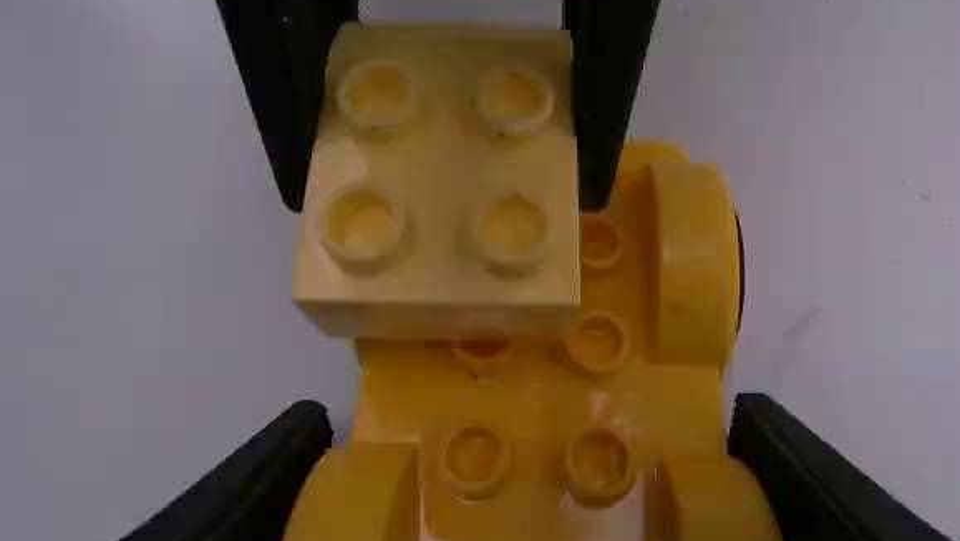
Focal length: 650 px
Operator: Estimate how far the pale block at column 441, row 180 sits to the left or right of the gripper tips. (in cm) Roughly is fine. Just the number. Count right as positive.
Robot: -1
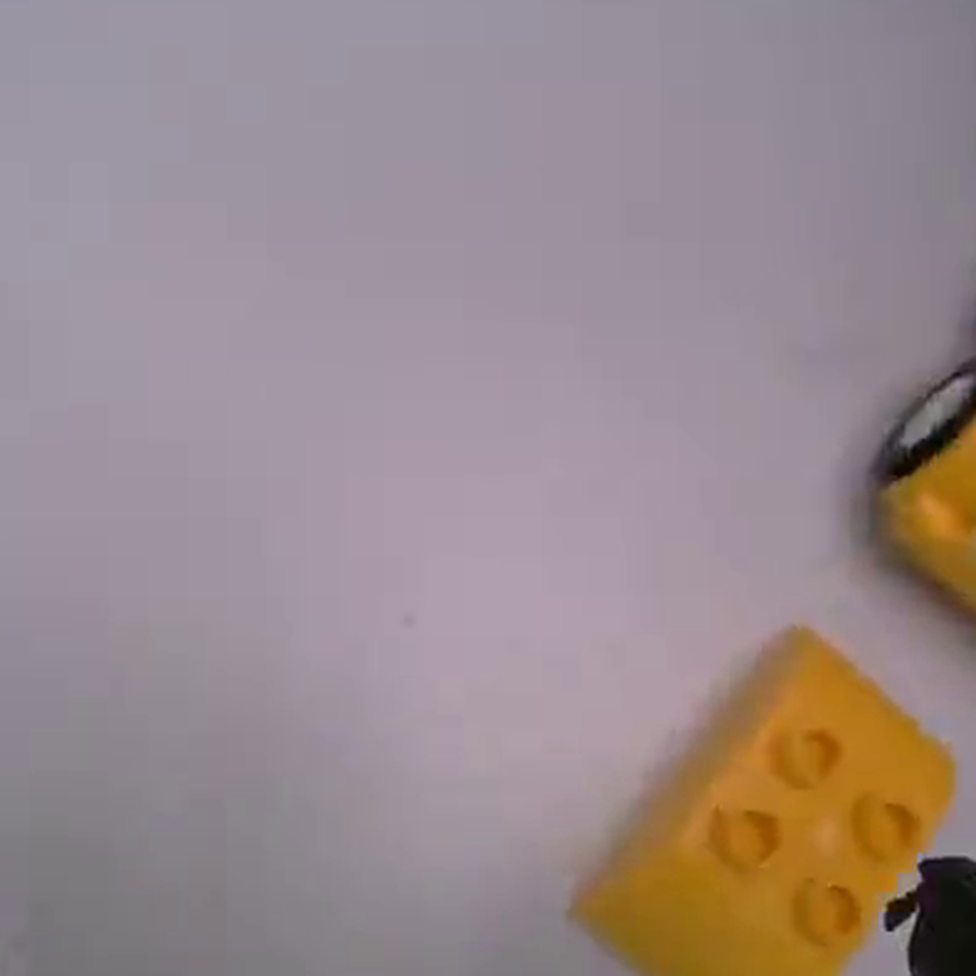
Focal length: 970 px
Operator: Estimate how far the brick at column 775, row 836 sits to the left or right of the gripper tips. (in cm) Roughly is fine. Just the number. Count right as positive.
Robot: 5
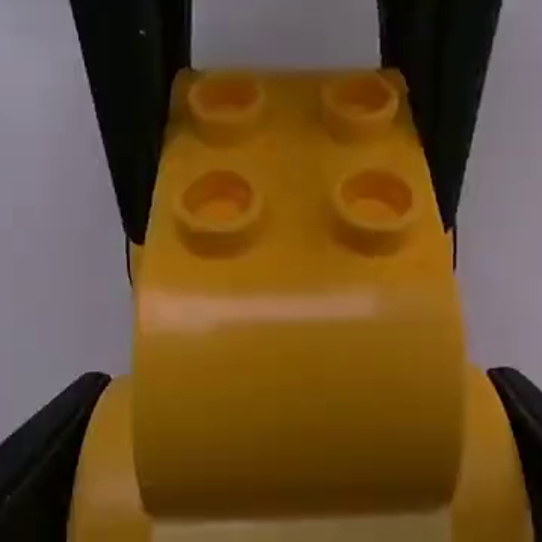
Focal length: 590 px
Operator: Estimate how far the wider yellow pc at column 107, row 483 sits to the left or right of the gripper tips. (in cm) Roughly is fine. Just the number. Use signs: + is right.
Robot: -2
